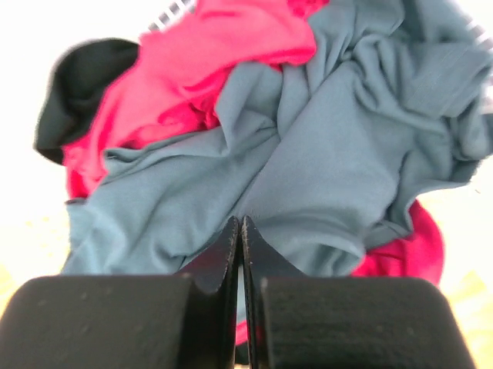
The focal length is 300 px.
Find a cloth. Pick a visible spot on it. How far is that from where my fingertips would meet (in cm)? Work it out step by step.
Where the fingertips would meet: pixel (240, 224), depth ≈ 14.9 cm
Cloth: pixel (163, 99), depth ≈ 17.6 cm
Ahead = object depth - fingertip depth = 17.6 - 14.9 = 2.7 cm
Right of the fingertips ≈ -4.6 cm
Down from the fingertips ≈ -7.0 cm
Straight-line distance = sqrt(ahead^2 + right^2 + down^2) = sqrt(2.7^2 + (-4.6)^2 + (-7.0)^2) = 8.8 cm
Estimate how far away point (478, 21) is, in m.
0.175
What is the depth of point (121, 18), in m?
0.205
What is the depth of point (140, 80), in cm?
18.2
